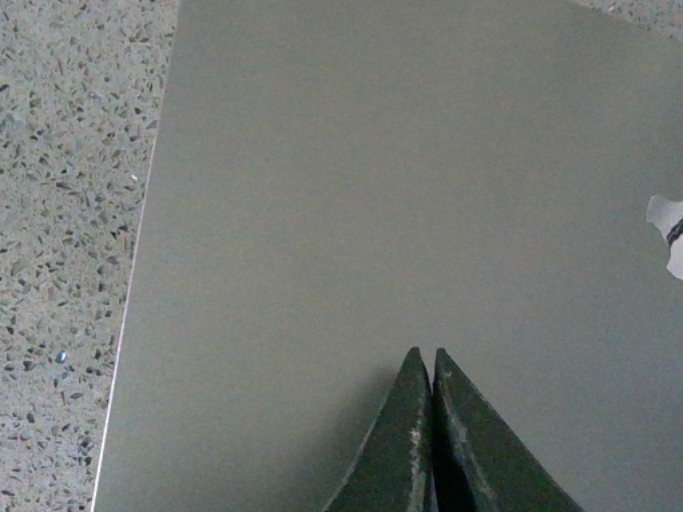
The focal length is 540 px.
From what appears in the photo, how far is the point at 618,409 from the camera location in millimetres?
108

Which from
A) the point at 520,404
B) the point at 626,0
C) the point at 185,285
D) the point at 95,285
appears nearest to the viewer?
the point at 520,404

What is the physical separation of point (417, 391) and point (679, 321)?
79 mm

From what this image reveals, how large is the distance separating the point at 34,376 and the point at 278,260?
0.267ft

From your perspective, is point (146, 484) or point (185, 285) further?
point (185, 285)

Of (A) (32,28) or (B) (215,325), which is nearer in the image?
(B) (215,325)

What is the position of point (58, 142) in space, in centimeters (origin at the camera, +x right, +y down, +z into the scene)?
(-7.9, -3.2, 15.2)

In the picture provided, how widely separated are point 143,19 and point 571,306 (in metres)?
0.14

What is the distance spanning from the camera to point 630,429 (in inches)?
4.23

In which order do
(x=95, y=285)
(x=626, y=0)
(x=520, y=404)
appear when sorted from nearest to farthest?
(x=520, y=404)
(x=95, y=285)
(x=626, y=0)

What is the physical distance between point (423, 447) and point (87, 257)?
0.382ft

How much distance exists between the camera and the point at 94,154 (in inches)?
6.07

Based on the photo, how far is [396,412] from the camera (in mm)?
78

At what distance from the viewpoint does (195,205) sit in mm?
139

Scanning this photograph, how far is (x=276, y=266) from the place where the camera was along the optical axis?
0.12m

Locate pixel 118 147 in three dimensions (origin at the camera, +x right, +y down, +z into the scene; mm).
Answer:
(-64, -31, 155)

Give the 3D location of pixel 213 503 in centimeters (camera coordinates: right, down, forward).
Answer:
(-2.3, 4.5, 9.8)

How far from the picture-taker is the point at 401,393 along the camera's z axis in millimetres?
82

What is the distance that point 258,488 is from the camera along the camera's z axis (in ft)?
0.32

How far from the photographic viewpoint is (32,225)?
0.15 meters

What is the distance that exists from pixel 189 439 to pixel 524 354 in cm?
7.0

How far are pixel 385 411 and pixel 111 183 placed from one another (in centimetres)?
11.3

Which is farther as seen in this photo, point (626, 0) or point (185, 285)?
point (626, 0)
